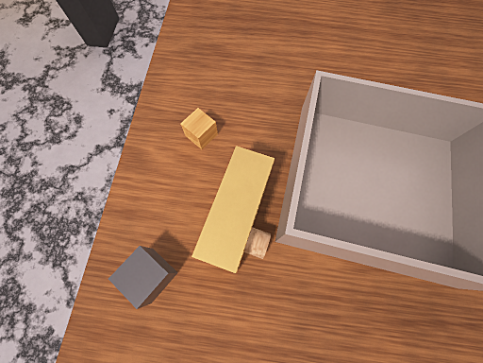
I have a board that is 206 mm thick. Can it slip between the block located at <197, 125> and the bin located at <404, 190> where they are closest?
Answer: no
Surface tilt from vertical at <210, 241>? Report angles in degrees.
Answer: 90 degrees
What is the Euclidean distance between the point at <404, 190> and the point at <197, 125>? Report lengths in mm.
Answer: 285 mm
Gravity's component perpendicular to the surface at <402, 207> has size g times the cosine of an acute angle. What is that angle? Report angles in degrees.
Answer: 0 degrees
